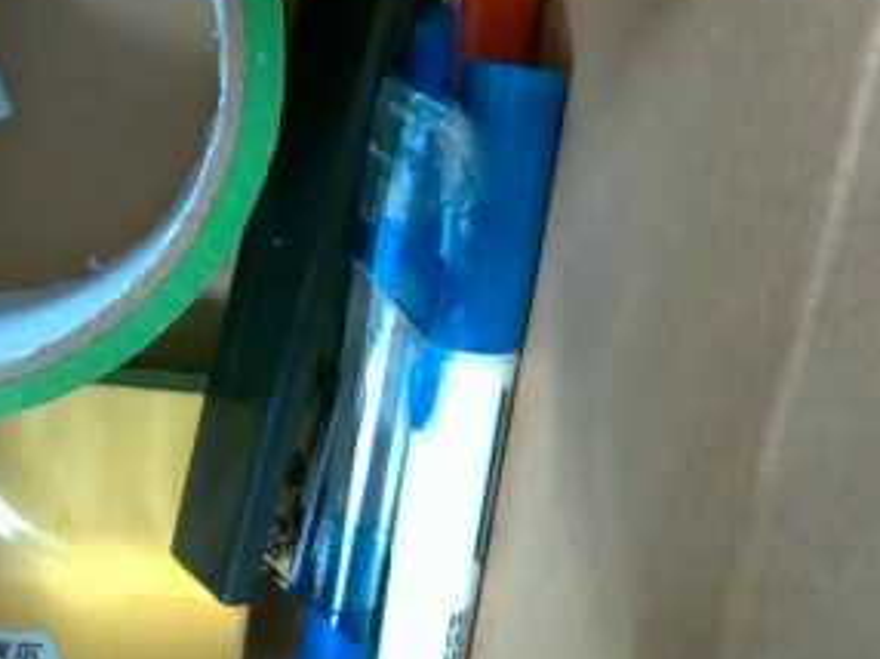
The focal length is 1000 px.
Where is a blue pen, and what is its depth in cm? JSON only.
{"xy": [515, 93], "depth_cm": 13.0}
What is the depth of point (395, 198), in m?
0.13
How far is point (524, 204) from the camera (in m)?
0.14
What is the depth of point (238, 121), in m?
0.11
